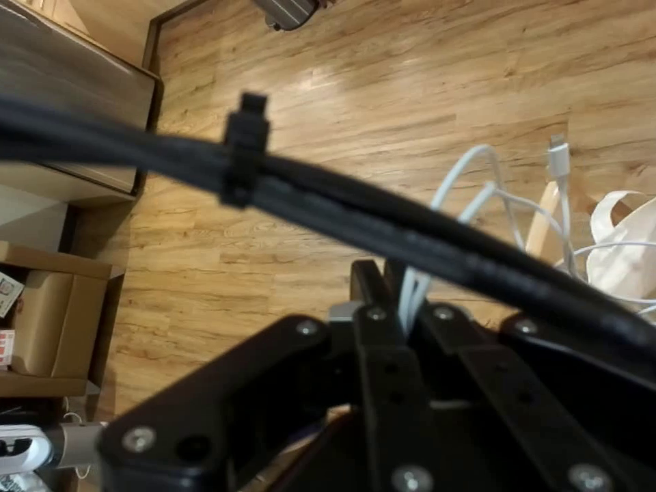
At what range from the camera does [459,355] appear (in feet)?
0.356

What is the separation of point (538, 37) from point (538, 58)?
0.089 m

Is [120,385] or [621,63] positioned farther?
[120,385]

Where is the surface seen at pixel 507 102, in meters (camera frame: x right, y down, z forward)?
(0.637, -0.515, 1.847)

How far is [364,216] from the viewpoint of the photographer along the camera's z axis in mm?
98

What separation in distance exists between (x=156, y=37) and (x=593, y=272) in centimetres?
378.5

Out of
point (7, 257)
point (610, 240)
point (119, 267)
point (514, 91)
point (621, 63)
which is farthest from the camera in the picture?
point (119, 267)

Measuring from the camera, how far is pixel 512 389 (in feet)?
0.312

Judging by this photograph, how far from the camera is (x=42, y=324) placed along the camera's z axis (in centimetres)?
277.4

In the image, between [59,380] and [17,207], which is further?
[17,207]

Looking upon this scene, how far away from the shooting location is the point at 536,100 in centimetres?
178.1

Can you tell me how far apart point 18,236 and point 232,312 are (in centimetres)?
196.8

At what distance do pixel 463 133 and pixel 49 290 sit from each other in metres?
2.396

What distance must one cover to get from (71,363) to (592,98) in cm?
296.5

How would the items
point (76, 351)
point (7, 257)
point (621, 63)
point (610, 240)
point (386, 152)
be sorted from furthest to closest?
point (76, 351) > point (7, 257) > point (386, 152) > point (621, 63) > point (610, 240)

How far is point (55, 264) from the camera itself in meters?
2.851

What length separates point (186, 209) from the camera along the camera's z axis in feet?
9.790

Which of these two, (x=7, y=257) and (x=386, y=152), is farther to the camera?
(x=7, y=257)

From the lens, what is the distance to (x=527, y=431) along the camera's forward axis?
0.269 feet

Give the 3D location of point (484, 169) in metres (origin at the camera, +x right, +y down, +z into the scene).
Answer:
(0.557, -0.276, 1.847)

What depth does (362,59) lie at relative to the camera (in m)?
2.392

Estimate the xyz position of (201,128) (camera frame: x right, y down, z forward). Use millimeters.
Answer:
(-803, -745, 3118)

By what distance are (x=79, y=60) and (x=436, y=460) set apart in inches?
141.11
